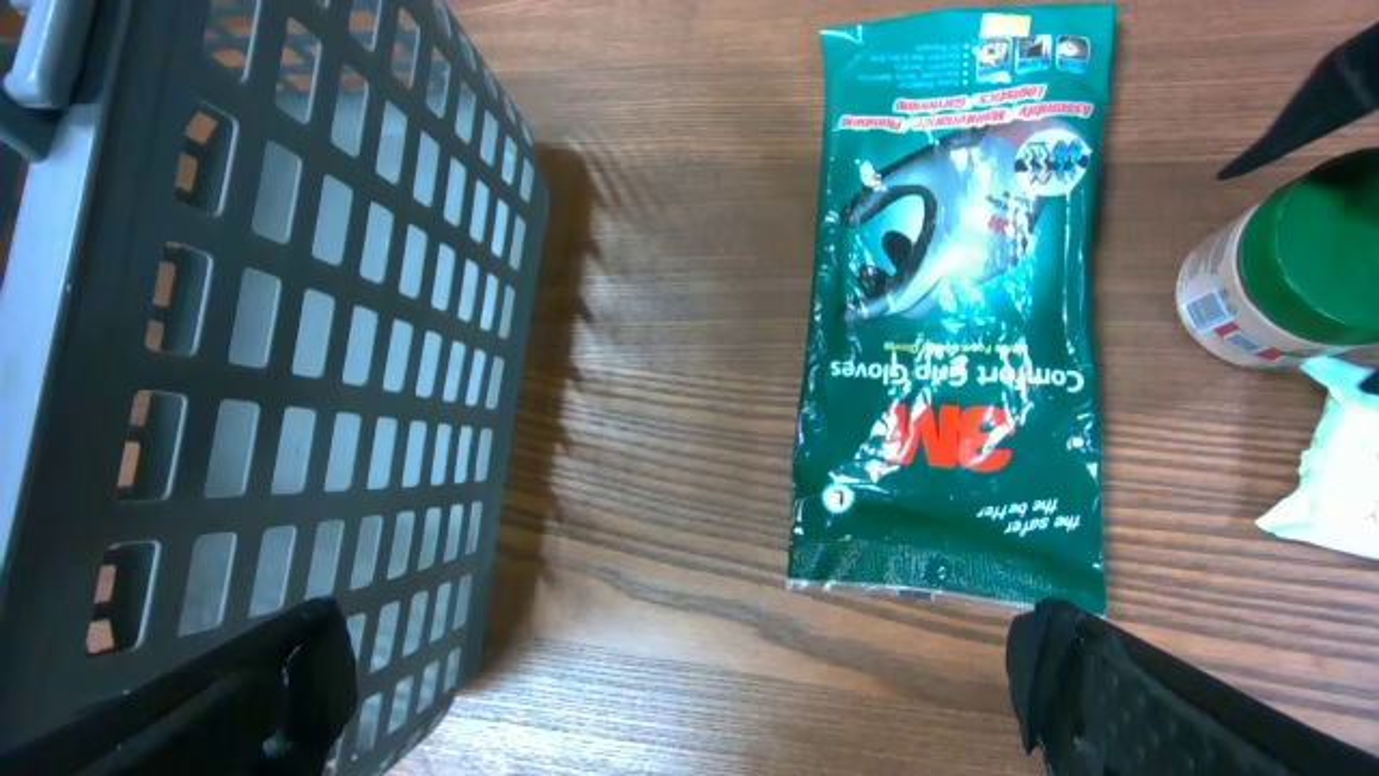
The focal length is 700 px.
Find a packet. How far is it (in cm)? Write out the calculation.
Pixel: (951, 423)
Endpoints: (812, 304), (1088, 309)
Size in the image = √((1088 − 812)² + (309 − 304)²) = 276 px
Physical size ≈ 12.6 cm
Depth = focal length × physical size ÷ size in the image = 700 × 12.6 ÷ 276 = 32.0 cm
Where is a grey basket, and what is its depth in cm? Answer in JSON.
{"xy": [270, 354], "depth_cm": 19.8}
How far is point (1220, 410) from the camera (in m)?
0.318
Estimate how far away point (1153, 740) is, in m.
0.071
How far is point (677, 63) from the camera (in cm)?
40.7
